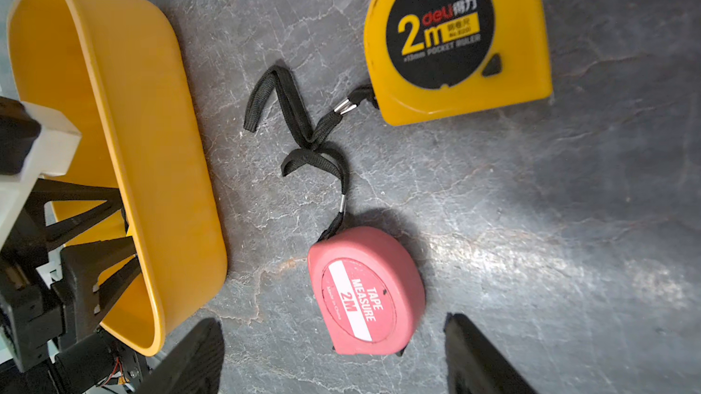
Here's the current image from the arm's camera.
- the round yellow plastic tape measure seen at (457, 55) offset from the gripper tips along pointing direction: 4.5 cm
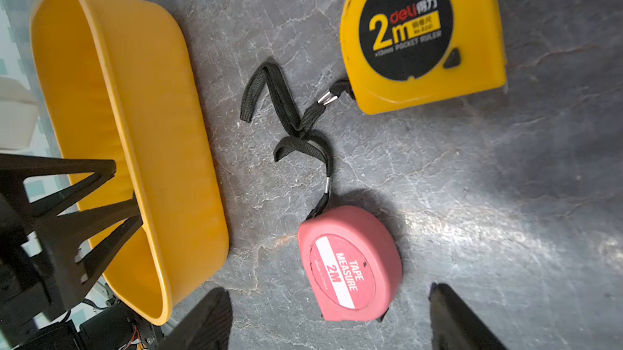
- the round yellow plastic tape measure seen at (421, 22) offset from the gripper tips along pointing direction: 4.6 cm
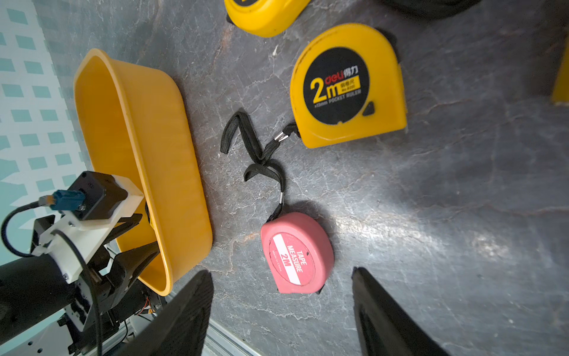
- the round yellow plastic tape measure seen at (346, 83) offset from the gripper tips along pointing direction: 4.6 cm
